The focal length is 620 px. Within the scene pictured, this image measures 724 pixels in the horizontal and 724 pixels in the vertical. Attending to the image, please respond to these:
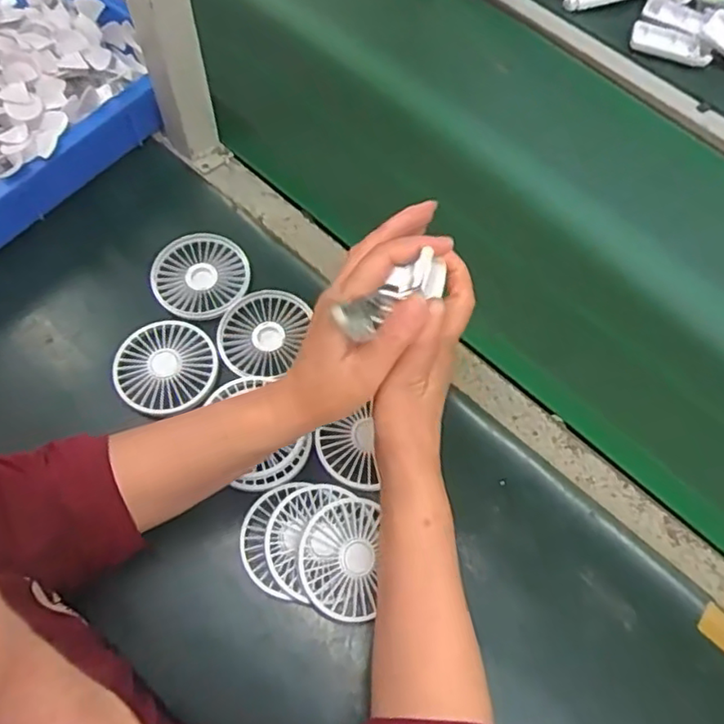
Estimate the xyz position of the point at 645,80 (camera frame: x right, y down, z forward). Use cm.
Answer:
(33.7, -33.5, 74.4)

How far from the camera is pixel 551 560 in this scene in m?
0.500

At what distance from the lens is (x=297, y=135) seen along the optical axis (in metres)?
0.694

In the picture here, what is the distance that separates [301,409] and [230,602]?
196mm

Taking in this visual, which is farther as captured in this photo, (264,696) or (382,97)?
(382,97)

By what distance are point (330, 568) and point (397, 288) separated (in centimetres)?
21.6

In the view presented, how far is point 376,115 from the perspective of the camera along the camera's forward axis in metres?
0.707

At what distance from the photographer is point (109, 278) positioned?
601 millimetres

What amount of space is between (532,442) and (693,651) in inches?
7.62

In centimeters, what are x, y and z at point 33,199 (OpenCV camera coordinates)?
(-31.3, -15.5, 59.5)

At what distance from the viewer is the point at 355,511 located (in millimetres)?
495

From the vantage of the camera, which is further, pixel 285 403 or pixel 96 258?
pixel 96 258

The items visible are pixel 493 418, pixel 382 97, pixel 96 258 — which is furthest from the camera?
pixel 382 97

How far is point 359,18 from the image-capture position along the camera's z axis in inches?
31.34

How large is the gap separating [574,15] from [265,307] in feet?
1.861

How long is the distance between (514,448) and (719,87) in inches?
21.21

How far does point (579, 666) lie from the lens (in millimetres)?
465

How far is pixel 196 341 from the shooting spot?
562 millimetres

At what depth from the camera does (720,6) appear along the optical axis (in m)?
0.772

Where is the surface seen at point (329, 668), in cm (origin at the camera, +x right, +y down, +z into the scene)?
(-2.4, 23.0, 47.0)

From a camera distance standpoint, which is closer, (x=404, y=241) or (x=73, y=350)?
(x=404, y=241)

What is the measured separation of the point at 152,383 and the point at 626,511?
16.32 inches

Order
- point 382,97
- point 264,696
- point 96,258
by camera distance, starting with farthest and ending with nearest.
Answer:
1. point 382,97
2. point 96,258
3. point 264,696
